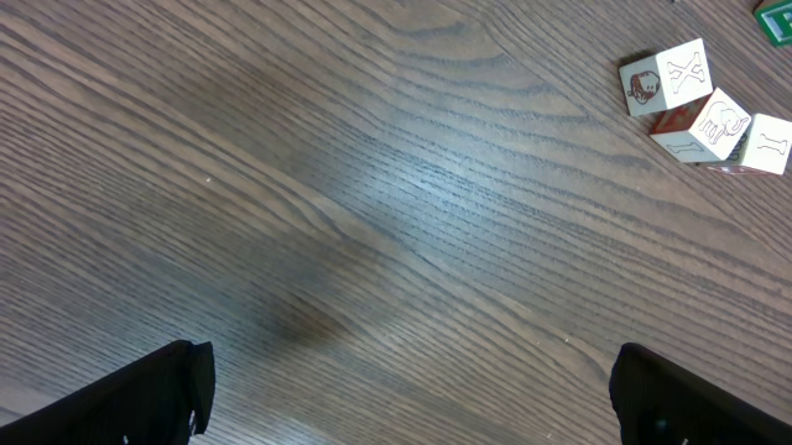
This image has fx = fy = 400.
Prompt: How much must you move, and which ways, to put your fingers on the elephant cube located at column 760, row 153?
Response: Right: 0.210 metres / up: 0.007 metres / forward: 0.154 metres.

